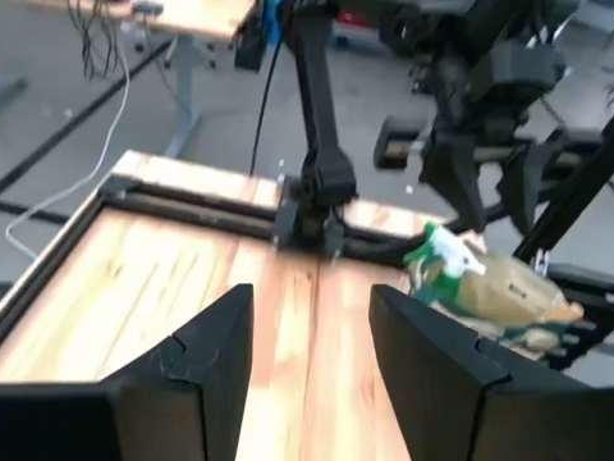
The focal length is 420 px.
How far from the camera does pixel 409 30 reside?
0.42 m

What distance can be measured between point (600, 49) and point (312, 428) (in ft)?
21.26

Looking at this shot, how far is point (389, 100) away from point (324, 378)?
3300 mm

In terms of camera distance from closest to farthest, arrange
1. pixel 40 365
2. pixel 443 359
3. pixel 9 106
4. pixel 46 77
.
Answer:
pixel 443 359
pixel 40 365
pixel 9 106
pixel 46 77

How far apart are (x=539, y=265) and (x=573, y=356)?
27.4 centimetres

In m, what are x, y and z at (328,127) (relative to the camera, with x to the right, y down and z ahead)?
(0.031, -0.158, 0.641)

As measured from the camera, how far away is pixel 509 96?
1.121 feet

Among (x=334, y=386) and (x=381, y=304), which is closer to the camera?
(x=381, y=304)

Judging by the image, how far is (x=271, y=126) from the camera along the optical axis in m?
2.80

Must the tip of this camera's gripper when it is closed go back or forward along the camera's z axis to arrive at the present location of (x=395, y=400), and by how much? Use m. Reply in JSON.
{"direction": "back", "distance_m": 0.020}

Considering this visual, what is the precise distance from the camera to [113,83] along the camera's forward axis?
280.2cm

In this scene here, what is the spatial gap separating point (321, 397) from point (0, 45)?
12.089 ft

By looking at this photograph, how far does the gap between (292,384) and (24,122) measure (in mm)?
2541

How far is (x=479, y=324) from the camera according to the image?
516mm

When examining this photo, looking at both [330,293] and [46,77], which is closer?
[330,293]

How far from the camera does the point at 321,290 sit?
671mm

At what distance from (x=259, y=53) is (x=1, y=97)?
5.511 feet

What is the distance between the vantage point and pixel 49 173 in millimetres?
2019

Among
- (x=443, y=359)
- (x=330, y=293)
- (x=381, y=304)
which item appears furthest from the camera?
(x=330, y=293)

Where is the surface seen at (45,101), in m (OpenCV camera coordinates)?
(-1.658, -0.815, 2.498)

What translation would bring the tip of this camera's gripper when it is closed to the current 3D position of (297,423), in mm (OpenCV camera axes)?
(-14, 214, 390)

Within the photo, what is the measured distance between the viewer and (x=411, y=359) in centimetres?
8.1

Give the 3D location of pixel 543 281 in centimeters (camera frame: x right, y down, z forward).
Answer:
(32.1, 6.9, 58.6)

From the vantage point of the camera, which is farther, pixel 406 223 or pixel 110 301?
pixel 406 223

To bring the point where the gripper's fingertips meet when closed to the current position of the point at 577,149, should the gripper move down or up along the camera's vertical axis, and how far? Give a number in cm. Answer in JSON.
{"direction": "up", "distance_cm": 9.1}

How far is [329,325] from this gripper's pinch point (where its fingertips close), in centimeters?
52.6

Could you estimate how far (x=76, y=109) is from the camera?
98.39 inches
